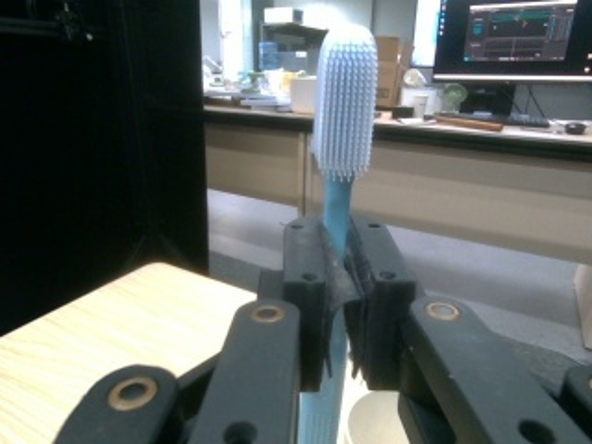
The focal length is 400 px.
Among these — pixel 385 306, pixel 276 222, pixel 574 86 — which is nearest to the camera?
pixel 385 306

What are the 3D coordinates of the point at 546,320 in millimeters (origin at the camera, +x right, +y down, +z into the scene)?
(1011, 399, 1612)

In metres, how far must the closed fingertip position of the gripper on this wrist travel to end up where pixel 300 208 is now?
1.802

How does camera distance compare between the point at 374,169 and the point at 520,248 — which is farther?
the point at 374,169

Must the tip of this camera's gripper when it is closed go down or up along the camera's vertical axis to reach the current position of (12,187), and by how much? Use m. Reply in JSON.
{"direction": "up", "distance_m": 0.110}

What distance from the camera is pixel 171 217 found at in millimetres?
1564

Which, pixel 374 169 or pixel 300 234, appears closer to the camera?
pixel 300 234

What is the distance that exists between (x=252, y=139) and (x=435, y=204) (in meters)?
0.898

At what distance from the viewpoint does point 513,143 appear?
4.199 ft

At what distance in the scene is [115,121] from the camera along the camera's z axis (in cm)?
144.9

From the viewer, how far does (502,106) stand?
5.937ft

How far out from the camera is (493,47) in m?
1.664

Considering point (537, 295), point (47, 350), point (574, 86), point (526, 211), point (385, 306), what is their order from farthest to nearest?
1. point (537, 295)
2. point (574, 86)
3. point (526, 211)
4. point (47, 350)
5. point (385, 306)

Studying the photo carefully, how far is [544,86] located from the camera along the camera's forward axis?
1.675 meters

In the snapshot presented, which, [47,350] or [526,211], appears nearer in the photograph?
[47,350]

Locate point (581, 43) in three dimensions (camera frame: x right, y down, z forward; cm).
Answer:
(107.7, -67.3, 150.2)

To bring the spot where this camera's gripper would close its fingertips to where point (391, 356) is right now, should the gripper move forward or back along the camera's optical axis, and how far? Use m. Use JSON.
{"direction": "back", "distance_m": 0.031}

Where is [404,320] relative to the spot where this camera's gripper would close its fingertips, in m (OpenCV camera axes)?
(0.012, 0.012, -0.036)

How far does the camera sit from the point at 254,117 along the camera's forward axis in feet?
5.144

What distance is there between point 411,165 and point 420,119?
0.653 ft

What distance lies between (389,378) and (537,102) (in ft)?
7.021

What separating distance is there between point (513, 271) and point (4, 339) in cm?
209.0

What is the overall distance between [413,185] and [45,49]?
1347 millimetres

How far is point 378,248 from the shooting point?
0.089 m

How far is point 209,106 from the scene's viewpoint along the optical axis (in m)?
1.909

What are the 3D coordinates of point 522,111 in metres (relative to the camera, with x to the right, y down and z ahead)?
(1.061, -0.516, 1.871)

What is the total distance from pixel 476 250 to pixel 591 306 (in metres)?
0.767
